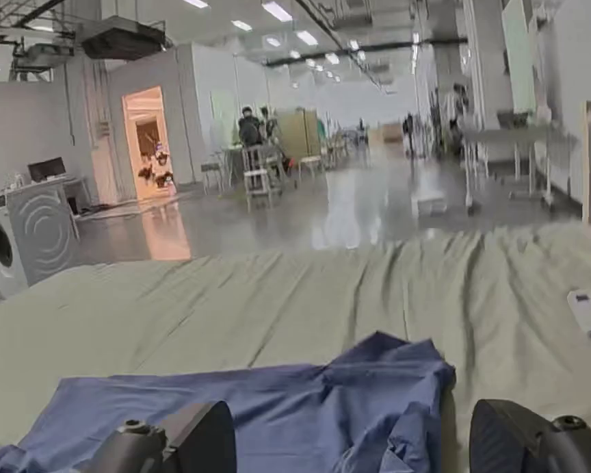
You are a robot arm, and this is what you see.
Query: How far is the surface at (546,328) located from the surface at (66,90)? Give it in meters.
Result: 8.87
Query: How far is the surface at (369,339) located from the surface at (362,150)? Give it in meters.
Result: 6.94
Query: How far is the surface at (550,27) located from the surface at (410,87)? Give it in meters.
Result: 4.34
